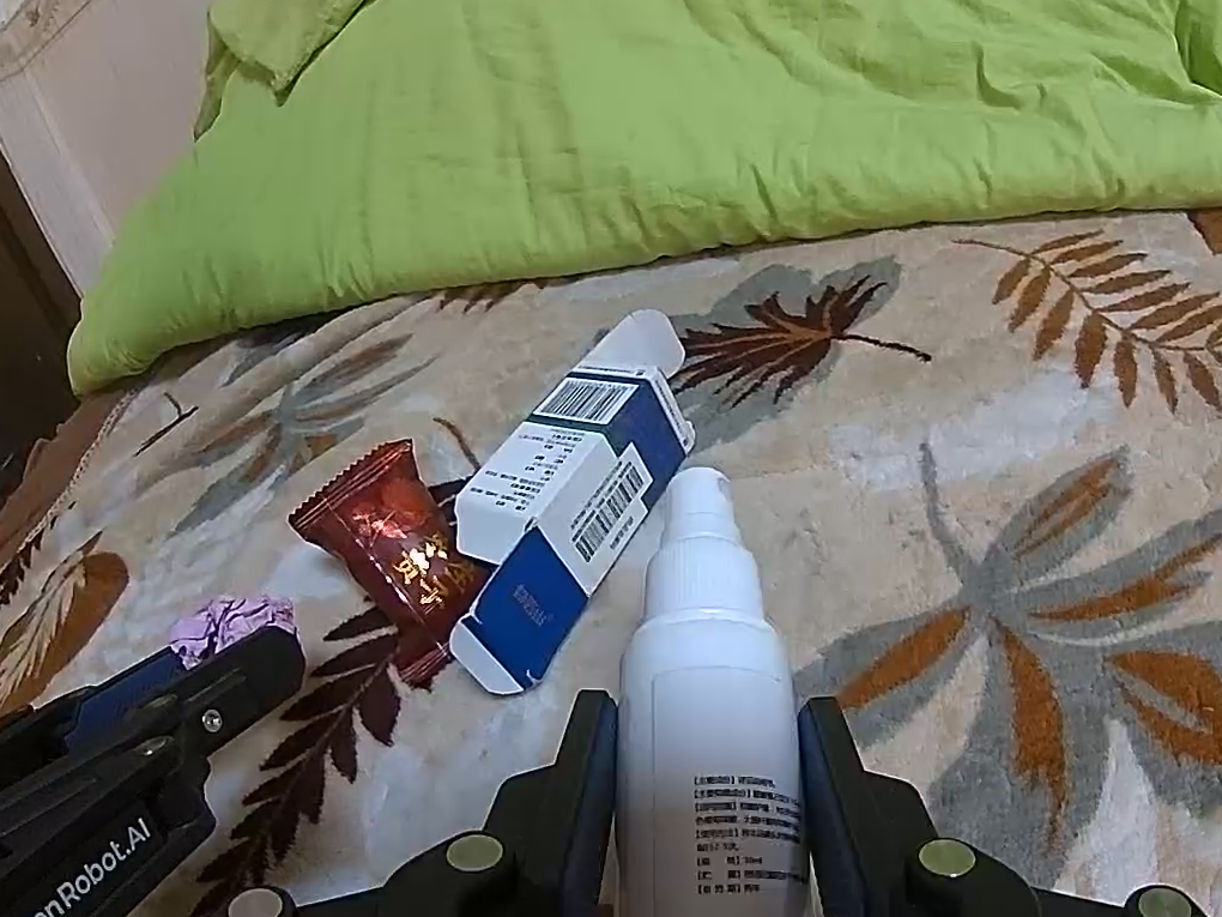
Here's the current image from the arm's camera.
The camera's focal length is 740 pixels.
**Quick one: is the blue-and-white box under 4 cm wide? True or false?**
False.

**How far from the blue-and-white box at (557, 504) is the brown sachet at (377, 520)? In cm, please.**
6.0

